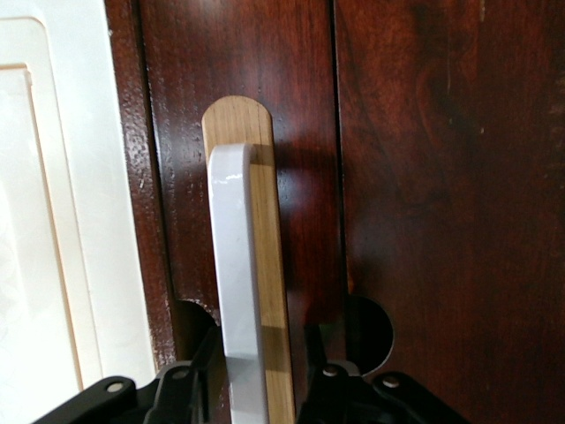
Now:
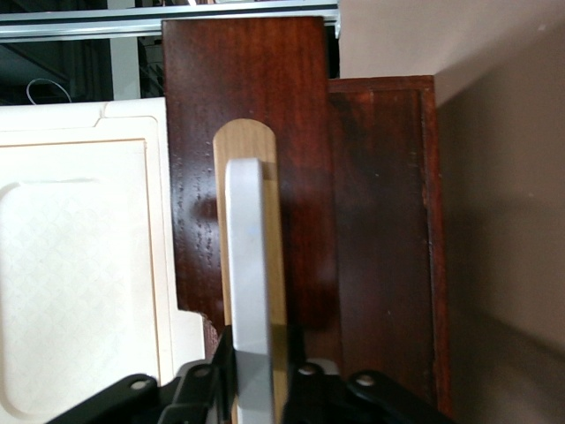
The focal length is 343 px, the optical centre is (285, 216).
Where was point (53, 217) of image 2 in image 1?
out of view
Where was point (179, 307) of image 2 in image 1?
moved
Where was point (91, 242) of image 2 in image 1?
out of view
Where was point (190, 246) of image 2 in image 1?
moved
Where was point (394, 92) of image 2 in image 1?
out of view
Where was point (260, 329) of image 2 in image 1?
moved
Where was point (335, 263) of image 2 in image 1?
moved
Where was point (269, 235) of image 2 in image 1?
moved
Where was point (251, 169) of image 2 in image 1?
moved
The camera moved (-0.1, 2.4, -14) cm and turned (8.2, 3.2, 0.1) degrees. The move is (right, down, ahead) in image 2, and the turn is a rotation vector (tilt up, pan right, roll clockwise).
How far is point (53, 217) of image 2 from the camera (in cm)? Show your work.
Match in image 1: out of view, so can't triangulate
Depth ≈ 29.5 cm
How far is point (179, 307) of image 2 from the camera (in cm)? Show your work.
Match in image 1: it moved, so can't triangulate
Depth ≈ 17.2 cm
